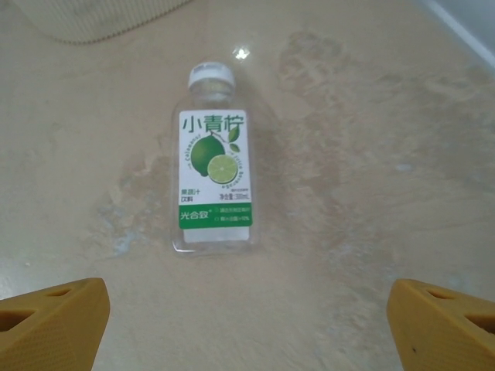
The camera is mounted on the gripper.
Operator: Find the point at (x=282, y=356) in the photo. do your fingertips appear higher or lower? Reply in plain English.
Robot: In the photo, the fingertips appear higher than the point at (x=282, y=356).
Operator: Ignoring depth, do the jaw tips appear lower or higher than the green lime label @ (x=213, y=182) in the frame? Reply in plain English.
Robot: In the frame, the jaw tips appear lower than the green lime label @ (x=213, y=182).
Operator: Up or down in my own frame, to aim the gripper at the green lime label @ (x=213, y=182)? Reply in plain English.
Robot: In the tool frame, the vertical direction toward the green lime label @ (x=213, y=182) is down.
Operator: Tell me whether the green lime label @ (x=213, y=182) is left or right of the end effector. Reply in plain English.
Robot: Looks like left.
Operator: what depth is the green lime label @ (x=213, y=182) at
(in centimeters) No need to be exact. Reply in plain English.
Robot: The camera is 22 cm from the green lime label @ (x=213, y=182).
